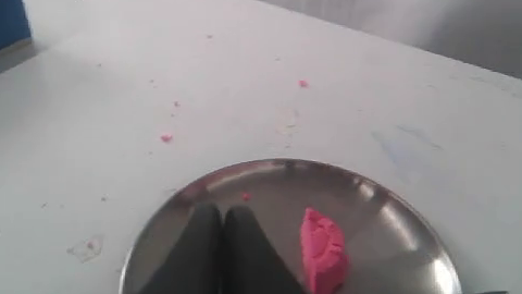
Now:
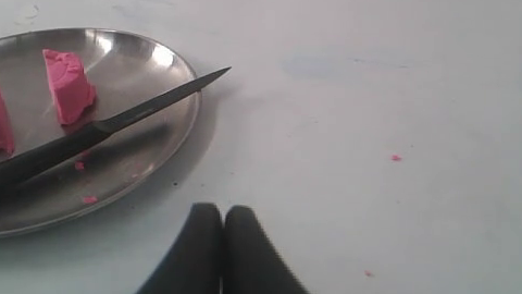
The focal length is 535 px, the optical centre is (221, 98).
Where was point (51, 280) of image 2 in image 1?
out of view
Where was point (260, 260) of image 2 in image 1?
on the gripper
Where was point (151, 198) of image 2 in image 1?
out of view
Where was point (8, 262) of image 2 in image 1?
out of view
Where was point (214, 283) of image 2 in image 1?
on the gripper
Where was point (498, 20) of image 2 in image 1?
out of view
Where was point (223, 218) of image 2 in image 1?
on the gripper
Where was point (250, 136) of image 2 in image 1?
out of view
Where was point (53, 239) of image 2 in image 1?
out of view
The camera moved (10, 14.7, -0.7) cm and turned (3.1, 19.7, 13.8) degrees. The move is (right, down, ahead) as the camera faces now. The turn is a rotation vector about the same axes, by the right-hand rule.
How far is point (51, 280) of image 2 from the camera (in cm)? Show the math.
In image 1: out of view, so can't triangulate
Depth by eye ≈ 30.4 cm
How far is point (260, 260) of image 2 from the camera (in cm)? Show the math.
In image 1: it moves with the camera, so can't triangulate
Depth by eye ≈ 8.6 cm
